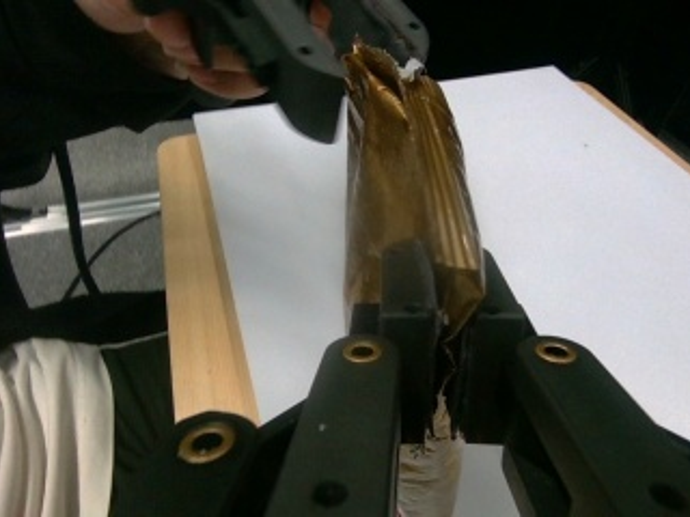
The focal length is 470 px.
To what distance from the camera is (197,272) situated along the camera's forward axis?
0.426 m

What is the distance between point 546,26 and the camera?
1.358 metres

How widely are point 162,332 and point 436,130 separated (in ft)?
1.485

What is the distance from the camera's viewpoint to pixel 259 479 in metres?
0.061

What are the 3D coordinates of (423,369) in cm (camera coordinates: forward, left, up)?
(7.8, -1.3, -1.9)

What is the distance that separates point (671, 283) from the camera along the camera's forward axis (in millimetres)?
385

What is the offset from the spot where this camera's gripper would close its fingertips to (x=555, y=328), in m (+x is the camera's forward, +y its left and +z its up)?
(0.246, -0.148, -0.047)

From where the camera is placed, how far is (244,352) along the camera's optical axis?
36.8 centimetres

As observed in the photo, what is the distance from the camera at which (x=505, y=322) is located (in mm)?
77

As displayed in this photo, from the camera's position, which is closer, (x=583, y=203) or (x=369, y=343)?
(x=369, y=343)

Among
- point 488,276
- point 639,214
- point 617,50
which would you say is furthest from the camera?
point 617,50

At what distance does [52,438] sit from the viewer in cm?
33.6

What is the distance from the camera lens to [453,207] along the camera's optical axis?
90 mm

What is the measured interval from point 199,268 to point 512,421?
0.385 meters

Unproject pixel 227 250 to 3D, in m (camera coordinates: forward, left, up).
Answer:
(0.419, 0.101, 0.007)

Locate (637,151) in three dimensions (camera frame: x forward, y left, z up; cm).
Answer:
(51.4, -34.0, 12.4)

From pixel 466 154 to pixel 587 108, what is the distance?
204mm

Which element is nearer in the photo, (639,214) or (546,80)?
(639,214)

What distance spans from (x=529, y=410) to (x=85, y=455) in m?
0.361

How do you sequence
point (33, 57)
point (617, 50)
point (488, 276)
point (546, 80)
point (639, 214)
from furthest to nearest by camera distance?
point (617, 50)
point (546, 80)
point (639, 214)
point (33, 57)
point (488, 276)

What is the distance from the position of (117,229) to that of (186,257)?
1041 mm

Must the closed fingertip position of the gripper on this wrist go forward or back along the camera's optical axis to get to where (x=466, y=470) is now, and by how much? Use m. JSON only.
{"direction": "forward", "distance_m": 0.177}

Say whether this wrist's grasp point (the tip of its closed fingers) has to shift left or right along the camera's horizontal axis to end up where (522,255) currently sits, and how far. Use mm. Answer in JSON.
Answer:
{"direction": "right", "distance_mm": 142}

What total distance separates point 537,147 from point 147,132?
147.5 cm

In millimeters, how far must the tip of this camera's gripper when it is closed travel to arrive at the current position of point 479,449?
229

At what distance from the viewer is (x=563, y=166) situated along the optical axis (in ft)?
1.630
